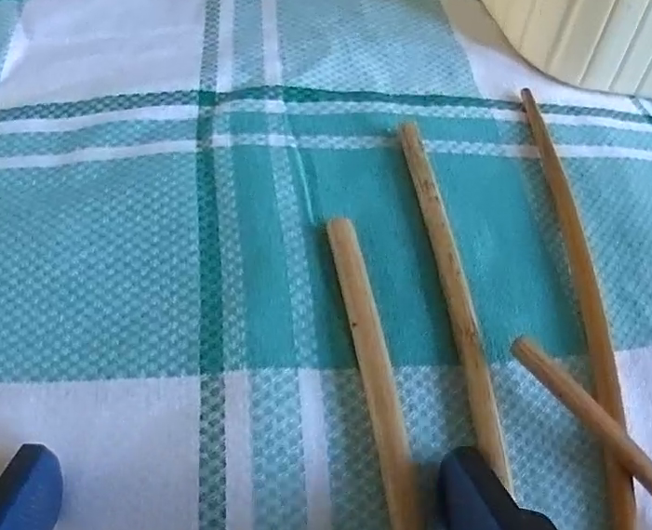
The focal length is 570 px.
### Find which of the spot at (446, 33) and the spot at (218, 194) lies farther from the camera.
spot at (446, 33)

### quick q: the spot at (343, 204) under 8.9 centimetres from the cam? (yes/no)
No

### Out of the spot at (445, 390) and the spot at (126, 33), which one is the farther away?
spot at (126, 33)

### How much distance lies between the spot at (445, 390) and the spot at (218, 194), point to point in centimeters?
7.8

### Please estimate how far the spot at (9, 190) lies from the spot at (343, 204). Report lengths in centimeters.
9.6

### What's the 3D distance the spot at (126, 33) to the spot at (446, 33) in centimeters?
12.4

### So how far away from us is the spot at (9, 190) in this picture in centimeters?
14.7

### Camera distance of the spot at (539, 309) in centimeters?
14.4

